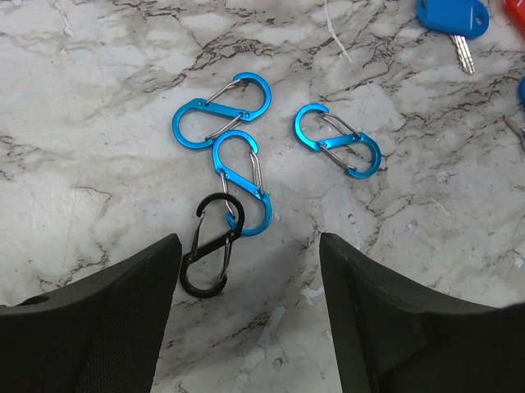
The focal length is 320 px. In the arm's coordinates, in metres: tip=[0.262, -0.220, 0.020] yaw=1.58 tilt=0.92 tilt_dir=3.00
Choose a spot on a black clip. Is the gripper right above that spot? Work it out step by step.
Black clip: at (225, 241)
Where the gripper would land: (247, 239)
Gap right in the image ≈ -0.011 m
Gap up in the image ≈ -0.001 m
Image right, in the arm's axes = (cos(yaw), sin(yaw)) = (cos(1.58), sin(1.58)) = (-0.009, 1.000)
Image up, in the arm's axes = (-sin(yaw), cos(yaw)) = (-1.000, -0.009)
Move = gap right * image right + gap up * image up = -0.011 * (-0.009, 1.000) + (-0.001) * (-1.000, -0.009) = (0.001, -0.011) m
Target = tip + move = (0.262, -0.220) + (0.001, -0.011) = (0.263, -0.231) m
Distance to move = sqrt(0.001^2 + (-0.011)^2) = 0.011 m
Lined up (within 0.02 m)? 0.011 < 0.02, so yes
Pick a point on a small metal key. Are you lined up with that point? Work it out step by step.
Small metal key: at (465, 59)
Where the gripper would land: (247, 239)
Gap right in the image ≈ 0.128 m
Gap up in the image ≈ 0.101 m
Image right, in the arm's axes = (cos(yaw), sin(yaw)) = (cos(1.58), sin(1.58)) = (-0.009, 1.000)
Image up, in the arm's axes = (-sin(yaw), cos(yaw)) = (-1.000, -0.009)
Move = gap right * image right + gap up * image up = 0.128 * (-0.009, 1.000) + 0.101 * (-1.000, -0.009) = (-0.102, 0.127) m
Target = tip + move = (0.262, -0.220) + (-0.102, 0.127) = (0.160, -0.093) m
Distance to move = sqrt((-0.102)^2 + 0.127^2) = 0.163 m
Lined up (within 0.02 m)? 0.163 >= 0.02, so no
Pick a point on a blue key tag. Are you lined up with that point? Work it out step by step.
Blue key tag: at (463, 18)
Where the gripper would land: (247, 239)
Gap right in the image ≈ 0.123 m
Gap up in the image ≈ 0.122 m
Image right, in the arm's axes = (cos(yaw), sin(yaw)) = (cos(1.58), sin(1.58)) = (-0.009, 1.000)
Image up, in the arm's axes = (-sin(yaw), cos(yaw)) = (-1.000, -0.009)
Move = gap right * image right + gap up * image up = 0.123 * (-0.009, 1.000) + 0.122 * (-1.000, -0.009) = (-0.123, 0.122) m
Target = tip + move = (0.262, -0.220) + (-0.123, 0.122) = (0.139, -0.098) m
Distance to move = sqrt((-0.123)^2 + 0.122^2) = 0.173 m
Lined up (within 0.02 m)? 0.173 >= 0.02, so no
